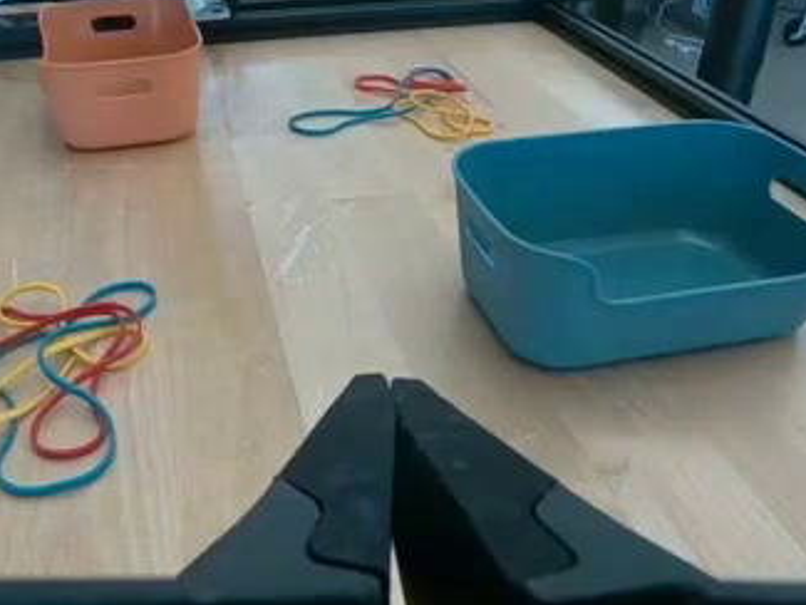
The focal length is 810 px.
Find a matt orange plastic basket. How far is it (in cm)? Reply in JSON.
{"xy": [120, 65], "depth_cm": 47.2}
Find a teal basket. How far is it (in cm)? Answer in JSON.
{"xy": [638, 254], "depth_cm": 38.7}
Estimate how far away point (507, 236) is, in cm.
29.2
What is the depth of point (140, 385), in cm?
31.9
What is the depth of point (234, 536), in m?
0.06
